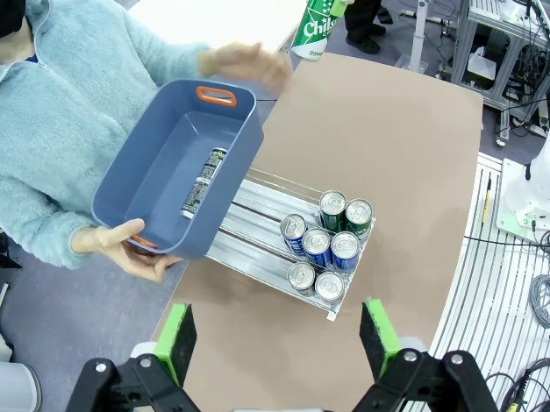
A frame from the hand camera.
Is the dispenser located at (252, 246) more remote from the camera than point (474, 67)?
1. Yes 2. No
2
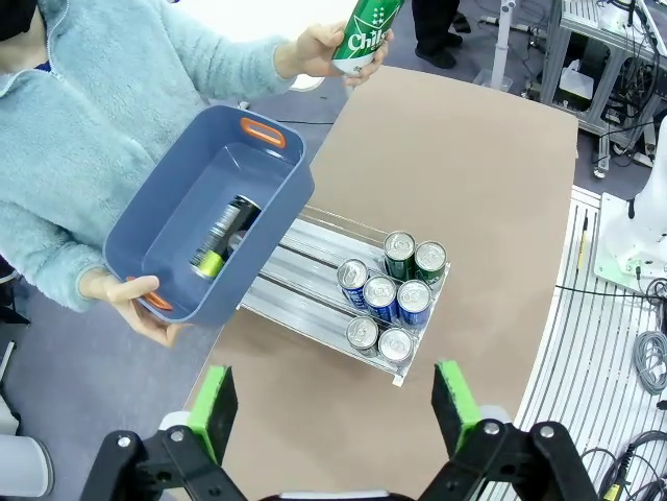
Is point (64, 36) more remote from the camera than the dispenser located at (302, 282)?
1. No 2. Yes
1
